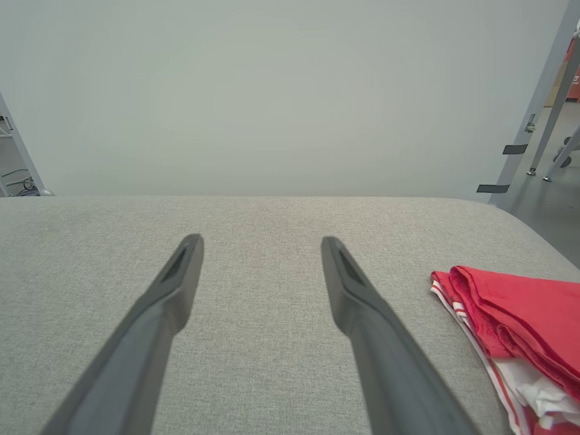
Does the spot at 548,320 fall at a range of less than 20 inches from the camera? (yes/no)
Yes.

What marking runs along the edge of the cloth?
There are red and white stripes along its edge.

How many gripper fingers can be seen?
Two

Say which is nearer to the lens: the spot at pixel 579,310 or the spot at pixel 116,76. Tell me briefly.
The spot at pixel 579,310 is nearer the lens.

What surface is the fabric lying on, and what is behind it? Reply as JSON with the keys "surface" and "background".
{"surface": "grey speckled tabletop", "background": "plain pale panel"}

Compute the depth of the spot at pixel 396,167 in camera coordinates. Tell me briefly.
27.6 inches or so.

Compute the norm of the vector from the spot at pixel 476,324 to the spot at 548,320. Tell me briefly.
The distance is about 2.2 inches.

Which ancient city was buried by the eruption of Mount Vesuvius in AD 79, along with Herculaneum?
Pompeii

